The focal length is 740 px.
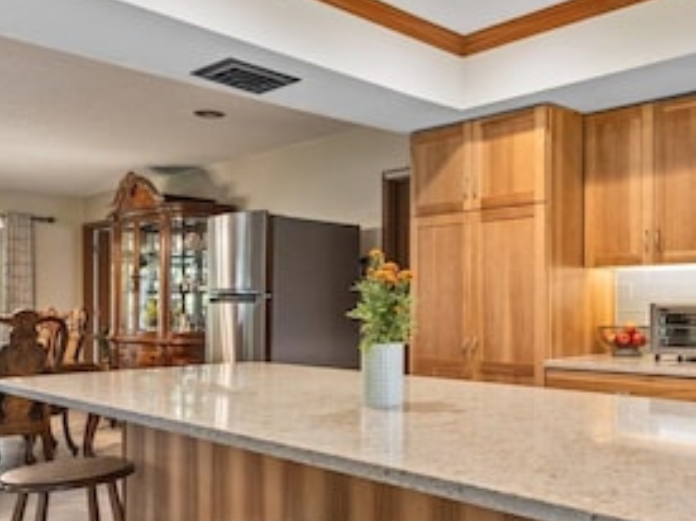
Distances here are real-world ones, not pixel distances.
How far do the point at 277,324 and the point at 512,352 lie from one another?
2218 mm

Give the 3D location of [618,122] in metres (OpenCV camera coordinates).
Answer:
(1.35, -0.69, 3.54)

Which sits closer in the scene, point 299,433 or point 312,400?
point 299,433

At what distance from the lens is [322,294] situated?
5587mm

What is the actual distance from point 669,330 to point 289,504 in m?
2.06

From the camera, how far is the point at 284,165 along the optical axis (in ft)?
21.2

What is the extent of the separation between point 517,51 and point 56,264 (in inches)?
287

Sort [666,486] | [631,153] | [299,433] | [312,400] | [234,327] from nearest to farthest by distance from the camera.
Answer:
[666,486]
[299,433]
[312,400]
[631,153]
[234,327]

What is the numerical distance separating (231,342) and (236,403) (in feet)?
12.1

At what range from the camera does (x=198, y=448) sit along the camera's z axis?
7.52ft

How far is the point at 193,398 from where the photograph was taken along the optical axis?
209 cm

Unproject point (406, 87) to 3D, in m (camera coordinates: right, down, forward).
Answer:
(0.28, -0.79, 3.44)

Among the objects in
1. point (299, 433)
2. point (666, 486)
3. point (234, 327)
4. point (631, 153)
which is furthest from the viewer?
point (234, 327)

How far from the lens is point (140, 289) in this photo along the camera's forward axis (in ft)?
23.6

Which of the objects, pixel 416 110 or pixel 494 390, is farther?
pixel 416 110

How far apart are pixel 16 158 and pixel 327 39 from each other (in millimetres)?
4934

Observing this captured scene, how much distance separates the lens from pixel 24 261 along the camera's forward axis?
9094 mm

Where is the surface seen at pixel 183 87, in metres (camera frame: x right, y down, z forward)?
(-0.92, -1.02, 4.80)

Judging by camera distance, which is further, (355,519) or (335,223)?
(335,223)

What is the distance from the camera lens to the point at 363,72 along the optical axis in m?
3.26

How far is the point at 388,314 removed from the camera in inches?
72.6

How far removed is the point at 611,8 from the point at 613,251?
1.17 metres

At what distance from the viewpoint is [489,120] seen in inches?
148
